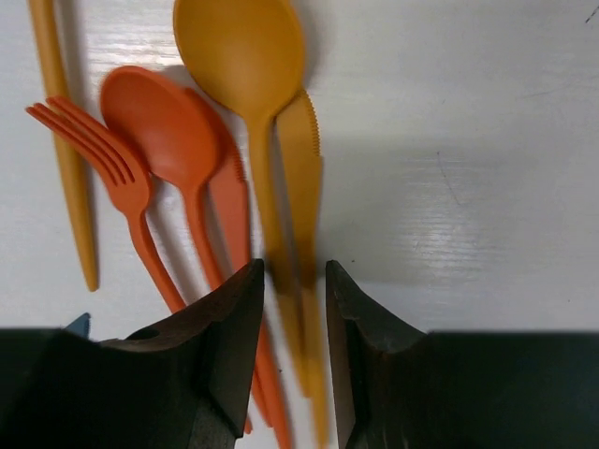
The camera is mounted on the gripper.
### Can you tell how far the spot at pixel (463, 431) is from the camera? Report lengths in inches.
Roughly 1.1 inches.

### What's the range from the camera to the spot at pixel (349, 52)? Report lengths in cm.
I'd say 11.7 centimeters.

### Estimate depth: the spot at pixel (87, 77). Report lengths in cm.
It's 12.8 centimeters away.

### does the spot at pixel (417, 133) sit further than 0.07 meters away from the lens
yes

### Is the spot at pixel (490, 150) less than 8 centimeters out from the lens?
no

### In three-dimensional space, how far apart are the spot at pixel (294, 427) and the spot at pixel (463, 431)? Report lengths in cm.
Around 18.4 centimeters, point to point.

